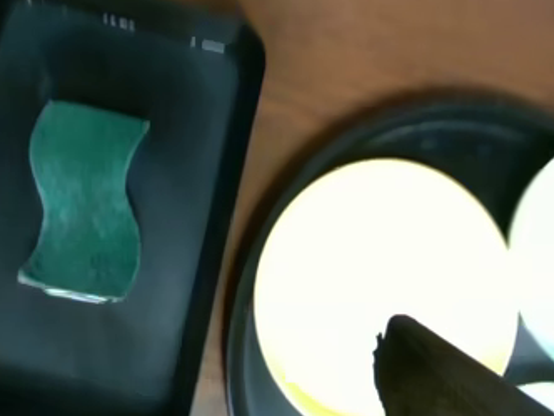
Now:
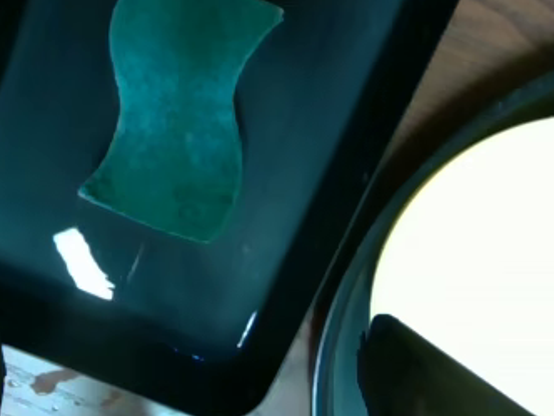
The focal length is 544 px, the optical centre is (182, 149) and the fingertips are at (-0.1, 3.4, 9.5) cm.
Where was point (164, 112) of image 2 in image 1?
[75, 205]
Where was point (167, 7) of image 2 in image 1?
[68, 130]
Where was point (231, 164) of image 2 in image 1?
[130, 236]
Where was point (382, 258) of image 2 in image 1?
[256, 293]
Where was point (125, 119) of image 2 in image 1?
[48, 217]
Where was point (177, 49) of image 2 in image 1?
[79, 158]
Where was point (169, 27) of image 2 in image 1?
[71, 144]
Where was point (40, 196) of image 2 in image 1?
out of view
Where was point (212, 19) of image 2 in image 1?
[101, 134]
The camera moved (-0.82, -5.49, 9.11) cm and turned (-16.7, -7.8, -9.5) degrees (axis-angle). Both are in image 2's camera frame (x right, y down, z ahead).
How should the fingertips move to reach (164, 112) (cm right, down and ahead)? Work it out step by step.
In image 1: (75, 205)
Lens distortion: small
With the camera's turn undone = (75, 205) rotated by (16.7, 7.8, 9.5) degrees = (155, 33)
Disparity in y = 33 - 112 = -79 px
Pixels from centre = 33 - 149 = -116 px
Depth = (focal length × move down - pixels from centre × move ahead) / disparity = (544 × (-5.49) - (-116) × 9.11) / (-79) = (-2986.56 - (-1056.76)) / (-79) = -1929.8 / (-79) = 24.4 cm
Right of the camera = (x - centre x) × depth / focal length = (164 - 182) × 24.4 / 544 = -0.8 cm
Down from the camera = (y - centre y) × depth / focal length = (112 - 149) × 24.4 / 544 = -1.7 cm
From the fingertips = (right, down, depth) - fingertips = (-0.8, -1.7, 24.4) - (-0.1, 3.4, 9.5) = (-0.7, -5.1, 14.9) cm
Is that point where the fingertips would close? no
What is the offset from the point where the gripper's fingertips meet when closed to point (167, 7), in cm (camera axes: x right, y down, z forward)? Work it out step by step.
In image 1: (68, 130)
Lens distortion: small
With the camera's turn undone = (68, 130) rotated by (16.7, 7.8, 9.5) degrees = (158, -46)
Disparity in y = -46 - 7 = -53 px
Pixels from centre = -46 - 149 = -195 px
Depth = (focal length × move down - pixels from centre × move ahead) / disparity = (544 × (-5.49) - (-195) × 9.11) / (-53) = (-2986.56 - (-1776.45)) / (-53) = -1210.11 / (-53) = 22.8 cm
Right of the camera = (x - centre x) × depth / focal length = (167 - 182) × 22.8 / 544 = -0.6 cm
Down from the camera = (y - centre y) × depth / focal length = (7 - 149) × 22.8 / 544 = -6.0 cm
From the fingertips = (right, down, depth) - fingertips = (-0.6, -6.0, 22.8) - (-0.1, 3.4, 9.5) = (-0.5, -9.4, 13.3) cm
Is that point where the fingertips would close? no
